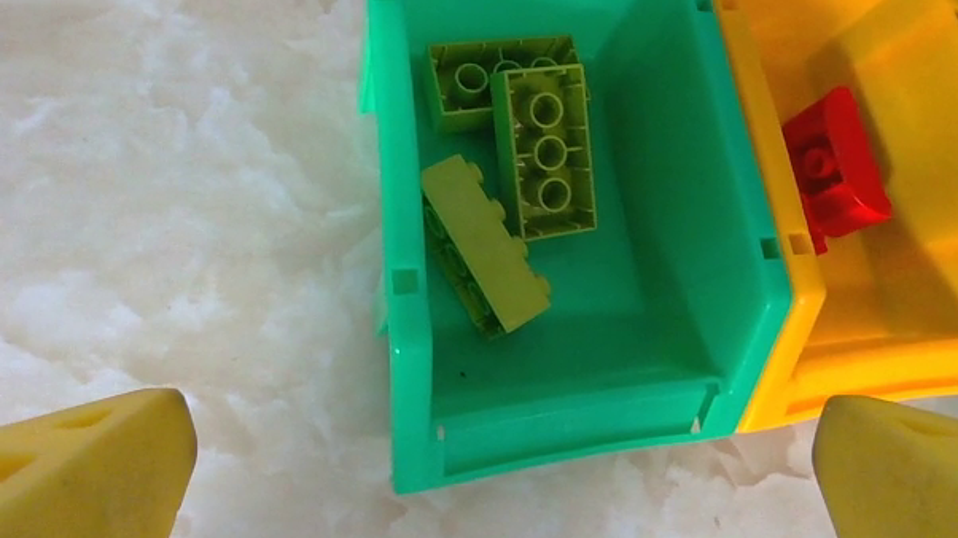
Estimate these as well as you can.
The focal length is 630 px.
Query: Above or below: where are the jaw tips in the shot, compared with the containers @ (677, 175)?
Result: below
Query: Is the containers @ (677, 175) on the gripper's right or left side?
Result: right
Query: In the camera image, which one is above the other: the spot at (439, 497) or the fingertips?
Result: the fingertips
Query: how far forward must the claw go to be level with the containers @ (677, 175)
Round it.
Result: 14 cm
